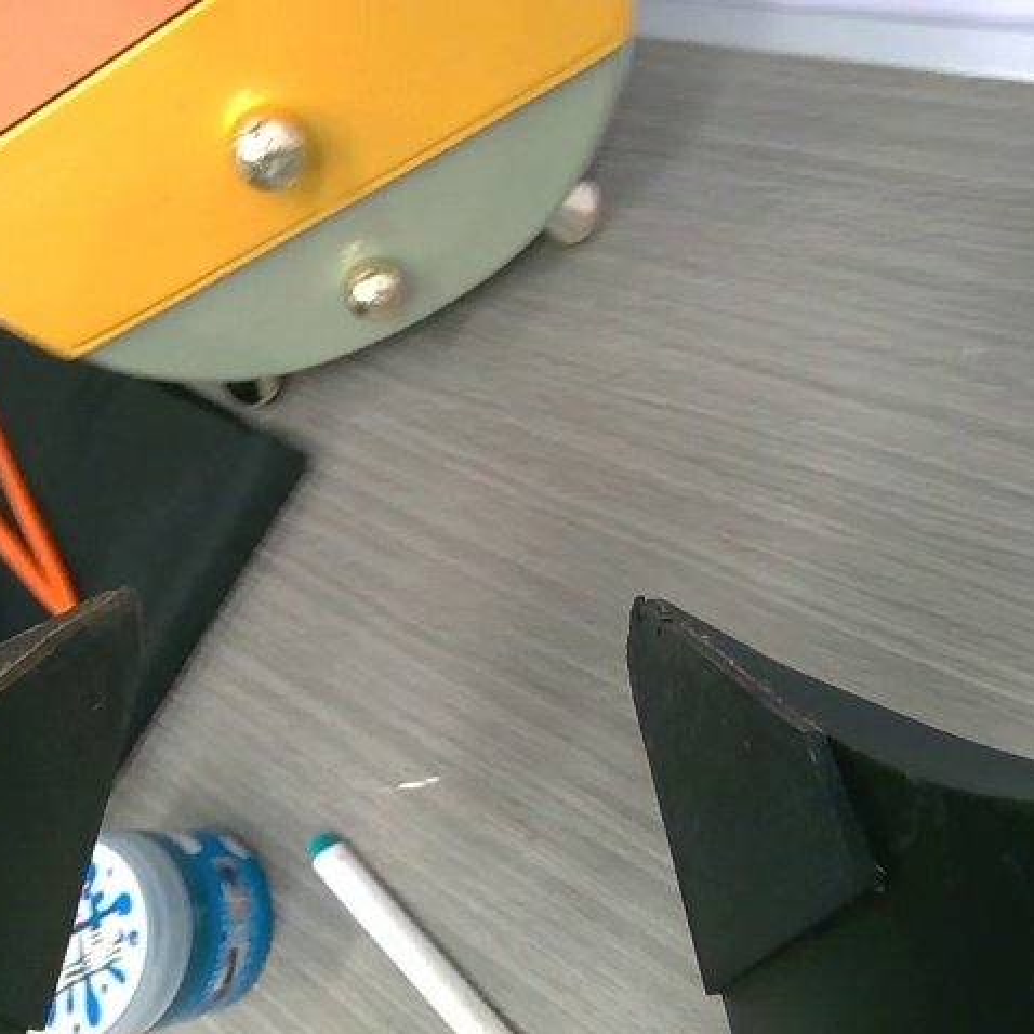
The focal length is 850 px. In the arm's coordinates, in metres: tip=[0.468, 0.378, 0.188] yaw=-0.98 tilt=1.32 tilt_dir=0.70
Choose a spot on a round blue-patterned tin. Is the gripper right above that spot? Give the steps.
Round blue-patterned tin: at (176, 909)
Going straight down, the gripper lands at: (572, 752)
Offset right in the picture: about -0.116 m
Offset up in the picture: about -0.050 m
Picture right, in the arm's axes = (cos(yaw), sin(yaw)) = (cos(-0.98), sin(-0.98)) = (0.557, -0.830)
Picture up, in the arm's axes = (-sin(yaw), cos(yaw)) = (0.830, 0.557)
Move = offset right * picture right + offset up * picture up = -0.116 * (0.557, -0.830) + (-0.050) * (0.830, 0.557) = (-0.106, 0.068) m
Goal = tip + move = (0.468, 0.378) + (-0.106, 0.068) = (0.362, 0.446) m
Length of the move = sqrt((-0.106)^2 + 0.068^2) = 0.126 m
Lined up (within 0.02 m)? 0.126 >= 0.02, so no
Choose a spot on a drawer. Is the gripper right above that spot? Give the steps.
Drawer: at (109, 206)
Going straight down, the gripper lands at: (572, 752)
Offset right in the picture: about -0.101 m
Offset up in the picture: about 0.151 m
Picture right, in the arm's axes = (cos(yaw), sin(yaw)) = (cos(-0.98), sin(-0.98)) = (0.557, -0.830)
Picture up, in the arm's axes = (-sin(yaw), cos(yaw)) = (0.830, 0.557)
Move = offset right * picture right + offset up * picture up = -0.101 * (0.557, -0.830) + 0.151 * (0.830, 0.557) = (0.069, 0.168) m
Goal = tip + move = (0.468, 0.378) + (0.069, 0.168) = (0.537, 0.546) m
Length of the move = sqrt(0.069^2 + 0.168^2) = 0.182 m
Lined up (within 0.02 m)? 0.182 >= 0.02, so no
